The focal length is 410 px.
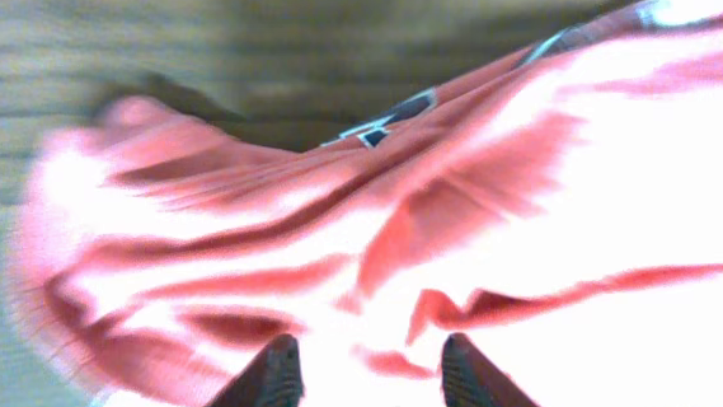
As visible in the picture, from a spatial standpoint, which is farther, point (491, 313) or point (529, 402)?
point (491, 313)

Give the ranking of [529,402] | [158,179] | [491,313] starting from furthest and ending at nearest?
[491,313]
[158,179]
[529,402]

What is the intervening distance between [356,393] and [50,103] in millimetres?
156

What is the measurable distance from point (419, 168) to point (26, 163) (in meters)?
0.141

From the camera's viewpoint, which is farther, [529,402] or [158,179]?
[158,179]

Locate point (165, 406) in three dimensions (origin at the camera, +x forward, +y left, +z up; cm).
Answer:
(15.5, 7.3, -7.6)

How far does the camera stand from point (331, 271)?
0.469 feet

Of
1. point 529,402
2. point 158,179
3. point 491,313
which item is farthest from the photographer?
point 491,313

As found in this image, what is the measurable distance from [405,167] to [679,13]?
0.392ft

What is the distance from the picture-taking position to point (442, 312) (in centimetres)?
15.4

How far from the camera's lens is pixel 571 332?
15.8 cm

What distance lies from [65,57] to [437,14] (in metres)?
0.132

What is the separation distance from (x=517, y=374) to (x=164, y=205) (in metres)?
0.148

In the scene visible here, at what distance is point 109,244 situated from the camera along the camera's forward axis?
0.463ft

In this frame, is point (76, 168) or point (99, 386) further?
point (99, 386)

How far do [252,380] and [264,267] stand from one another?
7.4cm

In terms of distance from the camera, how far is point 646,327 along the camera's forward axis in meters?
0.159

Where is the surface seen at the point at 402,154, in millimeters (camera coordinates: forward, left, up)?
(139, -14, 16)

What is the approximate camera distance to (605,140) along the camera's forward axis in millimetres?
136

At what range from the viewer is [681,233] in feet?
0.475

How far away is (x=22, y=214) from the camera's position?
0.153 metres

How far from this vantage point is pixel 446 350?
0.085 metres

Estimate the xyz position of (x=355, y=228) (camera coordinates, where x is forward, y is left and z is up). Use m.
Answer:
(0.138, 0.002, -0.008)
